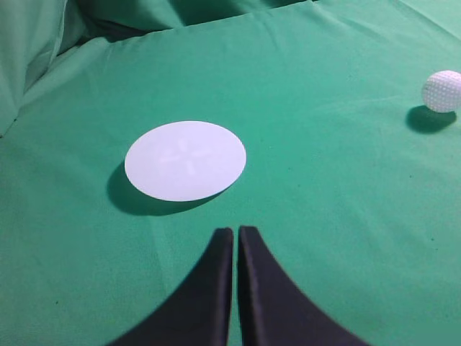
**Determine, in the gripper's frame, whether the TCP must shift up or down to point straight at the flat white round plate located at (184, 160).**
down

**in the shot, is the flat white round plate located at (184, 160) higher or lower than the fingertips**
Higher

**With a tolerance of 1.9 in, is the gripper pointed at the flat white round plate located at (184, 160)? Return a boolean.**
False

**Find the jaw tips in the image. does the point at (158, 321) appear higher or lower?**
Lower

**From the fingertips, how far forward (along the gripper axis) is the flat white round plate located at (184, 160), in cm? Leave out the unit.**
22.1

